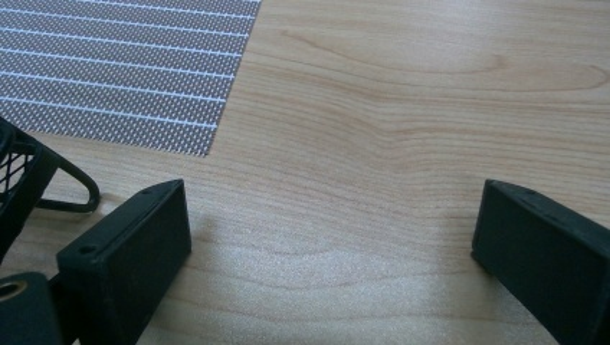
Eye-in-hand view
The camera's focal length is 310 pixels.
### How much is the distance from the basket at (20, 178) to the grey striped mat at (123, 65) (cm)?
8.0

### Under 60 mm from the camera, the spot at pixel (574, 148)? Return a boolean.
false

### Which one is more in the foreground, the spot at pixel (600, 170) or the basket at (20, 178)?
basket at (20, 178)

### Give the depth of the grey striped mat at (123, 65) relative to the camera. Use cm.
13.3

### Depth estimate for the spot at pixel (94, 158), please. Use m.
0.113

